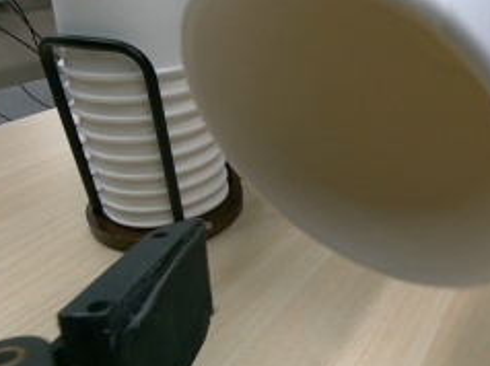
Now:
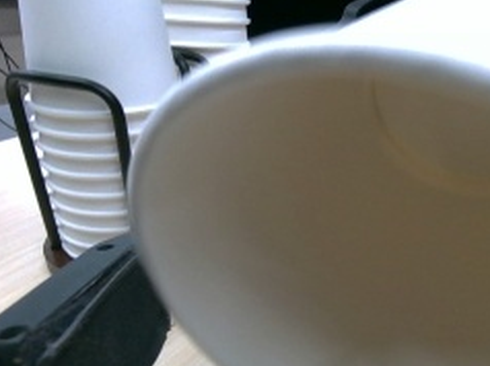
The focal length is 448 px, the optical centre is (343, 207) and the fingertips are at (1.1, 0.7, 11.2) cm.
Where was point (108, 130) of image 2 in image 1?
[140, 92]
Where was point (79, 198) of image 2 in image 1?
[117, 162]
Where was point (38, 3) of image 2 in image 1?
out of view
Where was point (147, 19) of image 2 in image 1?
out of view
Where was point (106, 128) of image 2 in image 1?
[138, 90]
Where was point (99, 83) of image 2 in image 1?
[129, 43]
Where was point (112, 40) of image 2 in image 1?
out of view
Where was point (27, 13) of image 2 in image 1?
out of view
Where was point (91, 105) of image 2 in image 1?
[122, 67]
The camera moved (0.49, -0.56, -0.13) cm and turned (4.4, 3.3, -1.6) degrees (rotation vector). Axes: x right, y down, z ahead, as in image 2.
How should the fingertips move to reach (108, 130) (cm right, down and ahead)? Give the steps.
Match in image 1: (140, 92)
Lens distortion: small
Corrected for the turn = (140, 92) rotated by (-4.4, -3.3, 1.6) degrees = (115, 119)
Shift in y = 119 − 130 = -11 px
Pixels from centre = 119 − 207 = -88 px
Depth = (focal length × move down − pixels from centre × move ahead) ÷ shift = (448 × (-0.56) − (-88) × (-0.13)) ÷ (-11) = (-250.88 − 11.44) ÷ (-11) = -262.32 ÷ (-11) = 23.8 cm
Right of the camera ≈ -12.6 cm
Down from the camera ≈ -4.2 cm
From the fingertips = (right, down, depth) − fingertips = (-12.6, -4.2, 23.8) − (1.1, 0.7, 11.2) = (-13.7, -4.9, 12.6) cm
Between the fingers? no
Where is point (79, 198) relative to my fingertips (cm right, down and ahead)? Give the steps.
Match in image 1: (117, 162)
Lens distortion: small
Corrected for the turn = (117, 162) rotated by (-4.4, -3.3, 1.6) degrees = (86, 189)
Shift in y = 189 − 198 = -9 px, too small to triangulate
Estimated depth ≈ 24.9 cm
Right of the camera ≈ -14.9 cm
Down from the camera ≈ -0.5 cm
From the fingertips = (right, down, depth) − fingertips = (-14.9, -0.5, 24.9) − (1.1, 0.7, 11.2) = (-16.0, -1.2, 13.7) cm
Between the fingers? no
